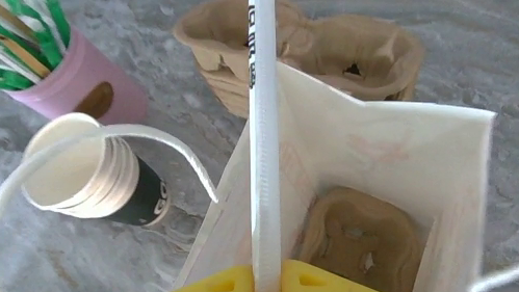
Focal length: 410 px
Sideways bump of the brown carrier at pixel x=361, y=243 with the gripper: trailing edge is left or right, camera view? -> left
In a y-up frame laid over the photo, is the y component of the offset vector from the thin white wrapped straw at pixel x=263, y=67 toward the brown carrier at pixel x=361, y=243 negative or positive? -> negative
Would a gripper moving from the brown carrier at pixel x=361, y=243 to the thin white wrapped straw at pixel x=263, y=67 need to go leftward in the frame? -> yes
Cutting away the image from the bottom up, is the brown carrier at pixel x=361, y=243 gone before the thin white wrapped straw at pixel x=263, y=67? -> yes
